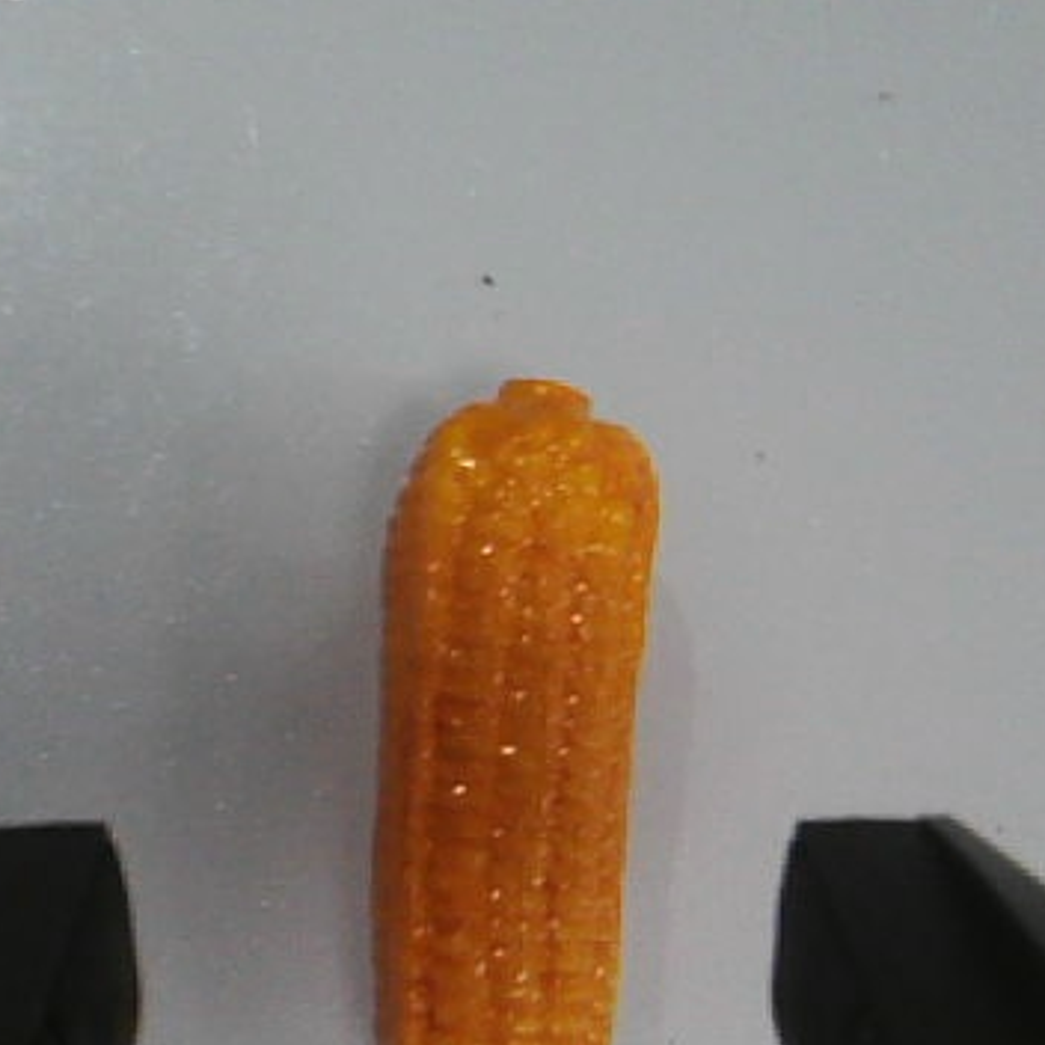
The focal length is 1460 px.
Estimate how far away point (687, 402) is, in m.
0.29
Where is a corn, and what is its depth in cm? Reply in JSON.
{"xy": [523, 529], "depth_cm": 23.6}
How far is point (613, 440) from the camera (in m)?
0.25
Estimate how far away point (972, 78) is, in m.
0.31
